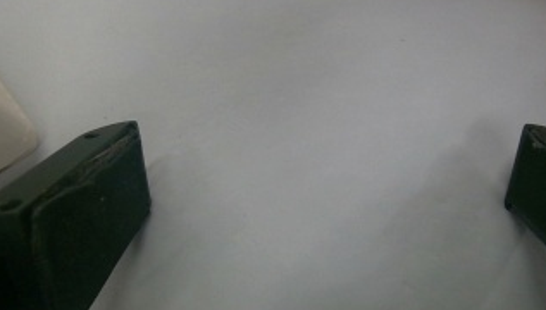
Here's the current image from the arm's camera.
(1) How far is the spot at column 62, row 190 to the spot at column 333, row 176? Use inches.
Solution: 2.5 inches
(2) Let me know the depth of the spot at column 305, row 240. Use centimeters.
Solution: 9.5 centimeters
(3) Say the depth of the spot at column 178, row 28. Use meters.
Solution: 0.122 meters
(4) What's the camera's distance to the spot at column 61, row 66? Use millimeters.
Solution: 118 millimeters
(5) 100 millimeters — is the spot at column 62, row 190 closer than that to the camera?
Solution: yes
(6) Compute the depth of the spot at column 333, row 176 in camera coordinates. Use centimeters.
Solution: 10.1 centimeters
